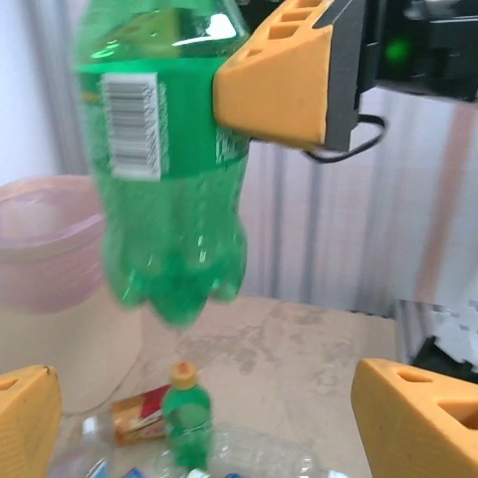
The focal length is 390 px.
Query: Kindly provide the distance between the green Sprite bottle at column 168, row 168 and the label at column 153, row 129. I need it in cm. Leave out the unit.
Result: 1.3
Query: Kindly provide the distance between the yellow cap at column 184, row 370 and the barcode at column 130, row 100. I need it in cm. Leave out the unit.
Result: 38.3
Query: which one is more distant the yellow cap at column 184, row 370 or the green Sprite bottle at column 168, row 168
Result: yellow cap
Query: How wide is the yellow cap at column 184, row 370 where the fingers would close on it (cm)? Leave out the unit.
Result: 2.8
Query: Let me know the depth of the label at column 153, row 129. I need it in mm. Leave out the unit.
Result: 115
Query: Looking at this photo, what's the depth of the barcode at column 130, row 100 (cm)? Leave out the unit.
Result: 11.1
